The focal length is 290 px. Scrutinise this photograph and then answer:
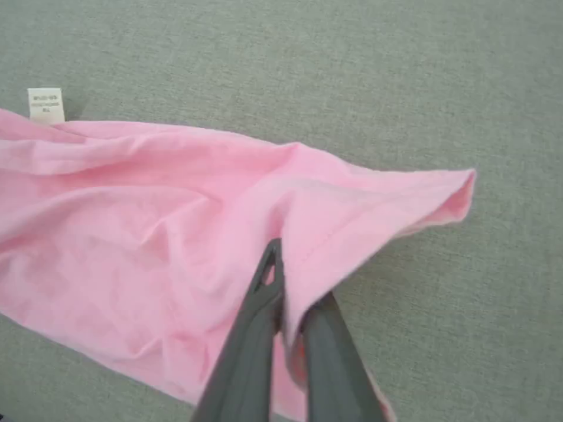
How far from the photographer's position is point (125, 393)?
0.174 metres

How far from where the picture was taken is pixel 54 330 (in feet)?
0.552

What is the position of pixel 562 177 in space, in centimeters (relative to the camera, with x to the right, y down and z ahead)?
(17.7, -2.1, 17.3)

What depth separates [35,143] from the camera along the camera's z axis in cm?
17.1

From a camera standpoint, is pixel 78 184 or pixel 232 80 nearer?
pixel 78 184

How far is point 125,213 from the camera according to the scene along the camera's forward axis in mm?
172

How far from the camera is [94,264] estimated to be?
172mm

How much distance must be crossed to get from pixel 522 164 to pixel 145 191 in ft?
0.765

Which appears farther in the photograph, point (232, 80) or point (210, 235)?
point (232, 80)

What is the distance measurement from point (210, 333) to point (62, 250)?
4.12 inches

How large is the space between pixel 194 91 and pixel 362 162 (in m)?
0.129

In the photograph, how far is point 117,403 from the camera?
0.568 feet

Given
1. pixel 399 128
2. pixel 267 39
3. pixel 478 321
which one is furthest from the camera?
pixel 267 39

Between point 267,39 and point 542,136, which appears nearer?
point 542,136

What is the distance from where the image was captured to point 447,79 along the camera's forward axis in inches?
7.79

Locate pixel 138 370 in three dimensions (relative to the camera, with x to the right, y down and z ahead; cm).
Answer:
(-7.8, 8.7, 15.8)

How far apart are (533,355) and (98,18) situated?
0.395m

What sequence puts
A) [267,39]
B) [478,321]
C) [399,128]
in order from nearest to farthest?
[478,321] < [399,128] < [267,39]

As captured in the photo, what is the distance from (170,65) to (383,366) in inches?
9.74

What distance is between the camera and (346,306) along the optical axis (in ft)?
0.544

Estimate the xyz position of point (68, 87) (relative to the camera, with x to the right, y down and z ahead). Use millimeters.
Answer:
(-165, -96, 224)

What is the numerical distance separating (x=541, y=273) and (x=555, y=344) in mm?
39

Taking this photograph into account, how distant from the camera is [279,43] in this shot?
0.218 metres
